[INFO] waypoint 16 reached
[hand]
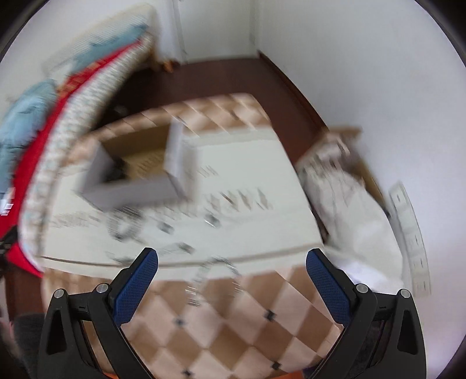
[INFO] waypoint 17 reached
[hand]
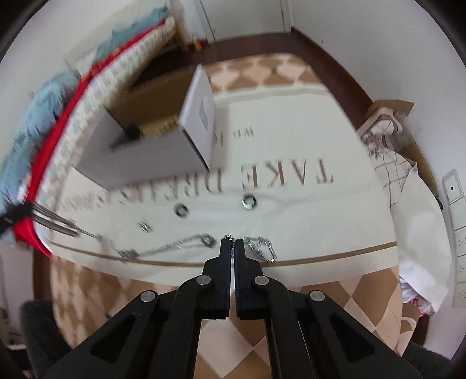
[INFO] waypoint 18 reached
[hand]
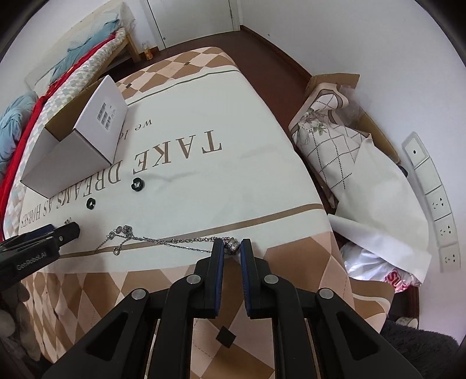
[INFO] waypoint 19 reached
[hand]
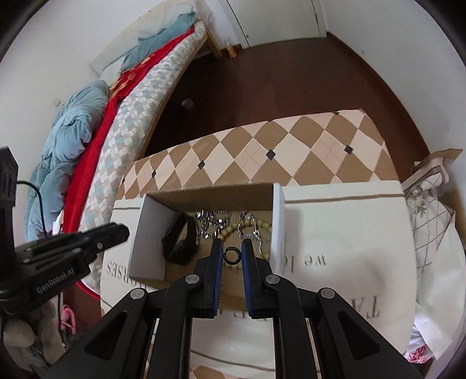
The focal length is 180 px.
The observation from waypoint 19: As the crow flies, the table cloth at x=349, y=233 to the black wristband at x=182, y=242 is 213 millimeters.
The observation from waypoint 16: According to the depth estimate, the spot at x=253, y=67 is 1459 millimeters from the camera.
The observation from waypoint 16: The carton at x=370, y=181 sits 589 millimeters from the camera.
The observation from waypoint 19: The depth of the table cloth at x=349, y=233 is 180 millimeters.
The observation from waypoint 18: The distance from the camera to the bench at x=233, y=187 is 149 millimeters.
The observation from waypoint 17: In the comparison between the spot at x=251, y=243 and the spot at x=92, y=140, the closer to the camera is the spot at x=251, y=243.
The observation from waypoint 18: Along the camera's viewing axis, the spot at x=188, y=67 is 246 millimeters out.
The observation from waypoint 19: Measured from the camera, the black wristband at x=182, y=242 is 225 millimeters away.
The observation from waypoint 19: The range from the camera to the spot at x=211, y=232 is 247 millimeters.
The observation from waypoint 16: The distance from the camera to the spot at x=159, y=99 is 1210 millimeters.
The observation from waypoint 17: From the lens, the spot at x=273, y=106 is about 219 millimeters away.
